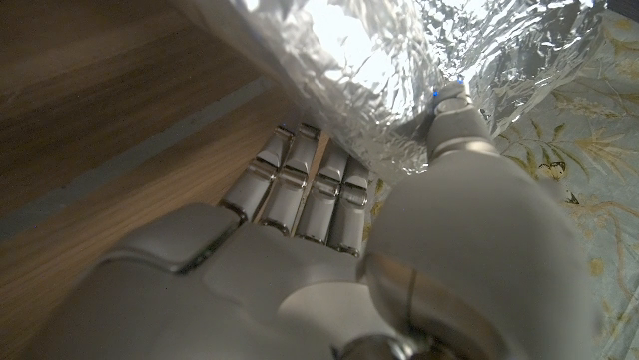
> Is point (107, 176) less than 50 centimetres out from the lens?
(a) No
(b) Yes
(b) Yes
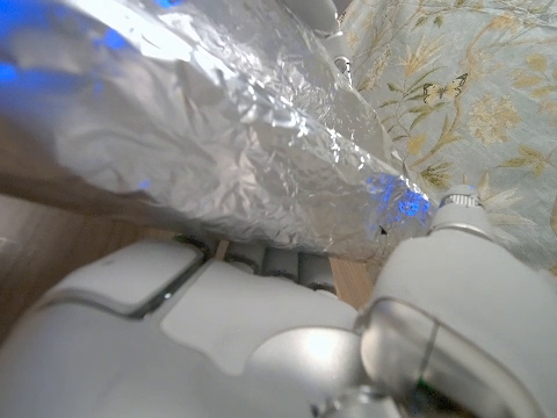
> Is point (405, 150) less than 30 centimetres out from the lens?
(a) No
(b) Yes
(a) No
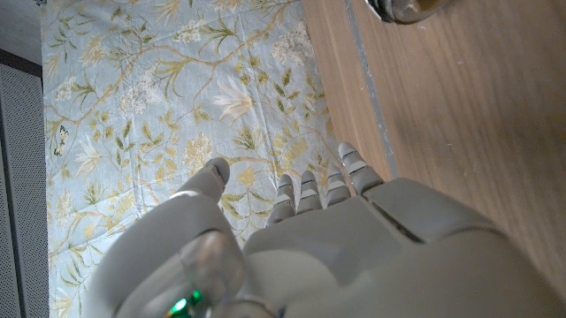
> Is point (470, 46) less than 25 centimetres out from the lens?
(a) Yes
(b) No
(a) Yes
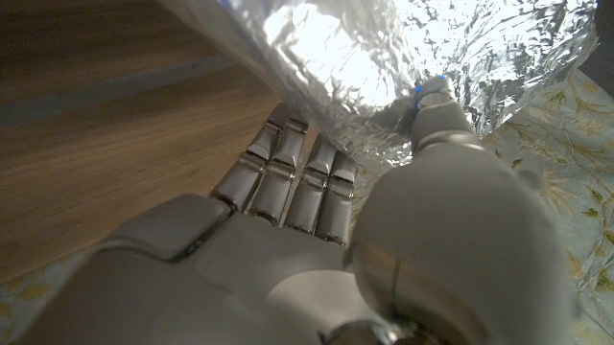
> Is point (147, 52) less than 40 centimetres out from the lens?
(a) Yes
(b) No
(a) Yes
